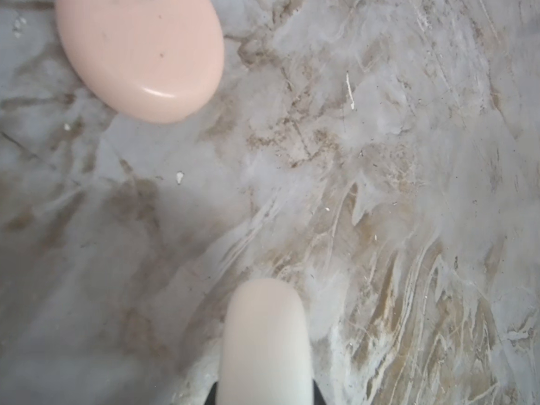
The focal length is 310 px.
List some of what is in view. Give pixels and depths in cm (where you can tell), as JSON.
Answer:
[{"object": "pink charging case", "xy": [139, 29], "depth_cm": 9.1}, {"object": "white charging case", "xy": [264, 353]}]

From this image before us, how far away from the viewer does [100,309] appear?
3.66 inches

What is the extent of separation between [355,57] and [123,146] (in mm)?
138

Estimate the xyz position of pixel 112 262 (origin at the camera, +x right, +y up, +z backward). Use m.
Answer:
(-0.050, -0.018, -0.096)

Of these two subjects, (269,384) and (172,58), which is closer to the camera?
(269,384)

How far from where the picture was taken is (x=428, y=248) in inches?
8.28

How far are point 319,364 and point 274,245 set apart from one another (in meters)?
0.058

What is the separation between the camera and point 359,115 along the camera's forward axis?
180 mm

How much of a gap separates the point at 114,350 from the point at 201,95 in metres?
0.081

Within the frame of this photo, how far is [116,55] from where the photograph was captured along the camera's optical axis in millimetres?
87

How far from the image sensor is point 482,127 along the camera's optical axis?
28.3 cm

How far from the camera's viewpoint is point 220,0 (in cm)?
13.3

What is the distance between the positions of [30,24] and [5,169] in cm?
4.1

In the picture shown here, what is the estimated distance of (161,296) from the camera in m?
0.104

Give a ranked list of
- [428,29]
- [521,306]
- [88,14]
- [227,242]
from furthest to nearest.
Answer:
1. [521,306]
2. [428,29]
3. [227,242]
4. [88,14]

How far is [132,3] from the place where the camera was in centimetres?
9.1

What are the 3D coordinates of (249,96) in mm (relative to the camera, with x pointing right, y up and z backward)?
(-9, 41, -136)

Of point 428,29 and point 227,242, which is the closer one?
point 227,242
